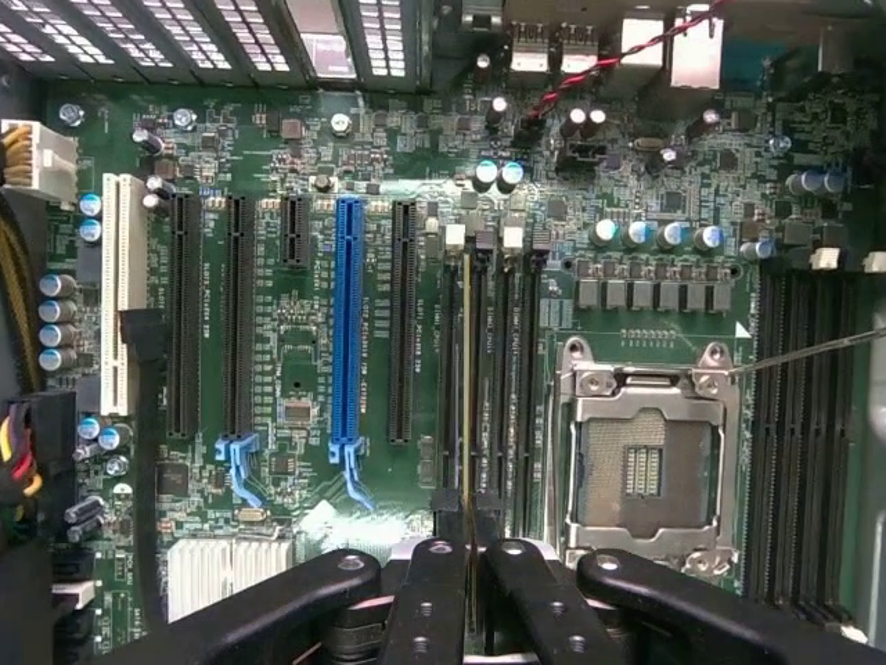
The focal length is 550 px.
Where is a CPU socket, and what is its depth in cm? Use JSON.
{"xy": [651, 430], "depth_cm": 21.2}
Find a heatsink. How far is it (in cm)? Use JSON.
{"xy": [208, 568], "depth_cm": 20.2}
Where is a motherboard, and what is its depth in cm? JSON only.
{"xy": [420, 298], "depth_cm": 20.9}
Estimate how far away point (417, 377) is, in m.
0.210
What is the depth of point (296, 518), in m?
0.211
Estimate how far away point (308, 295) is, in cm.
20.8
